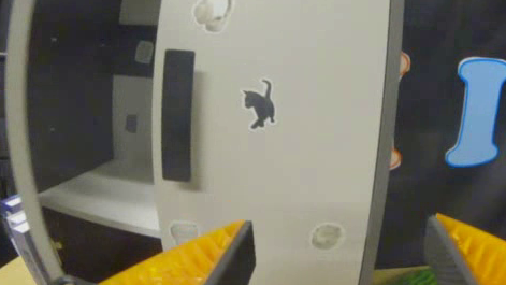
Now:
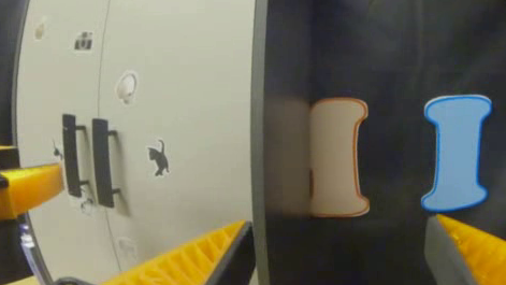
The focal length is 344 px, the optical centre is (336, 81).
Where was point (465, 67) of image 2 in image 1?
[492, 33]
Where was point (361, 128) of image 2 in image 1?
[402, 81]
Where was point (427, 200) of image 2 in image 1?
[450, 155]
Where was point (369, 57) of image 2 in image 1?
[412, 15]
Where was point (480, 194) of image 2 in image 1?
[493, 152]
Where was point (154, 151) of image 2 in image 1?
[253, 95]
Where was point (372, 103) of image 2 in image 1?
[413, 58]
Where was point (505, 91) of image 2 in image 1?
out of view
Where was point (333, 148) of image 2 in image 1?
hidden
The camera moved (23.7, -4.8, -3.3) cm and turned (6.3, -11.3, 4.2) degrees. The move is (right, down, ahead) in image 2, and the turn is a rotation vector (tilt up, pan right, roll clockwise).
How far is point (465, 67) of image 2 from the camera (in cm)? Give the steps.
Same point in image 1: (492, 33)
Lens distortion: too large to triangulate
Estimated depth ≈ 74.7 cm
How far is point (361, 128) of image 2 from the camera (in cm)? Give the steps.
Same point in image 1: (402, 81)
Lens distortion: too large to triangulate
Estimated depth ≈ 75.6 cm
